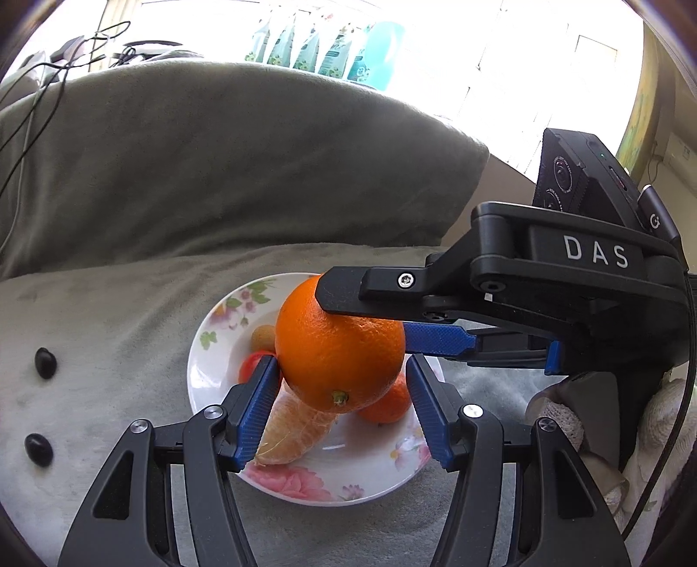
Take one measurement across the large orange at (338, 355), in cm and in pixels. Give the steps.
Actual span: about 5.5 cm
Edges: (277, 321), (391, 384)
Apparent span = sqrt((391 - 277)^2 + (384 - 321)^2) = 130 px
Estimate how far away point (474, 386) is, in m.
0.223
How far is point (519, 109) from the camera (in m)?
1.133
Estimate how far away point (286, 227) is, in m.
0.308
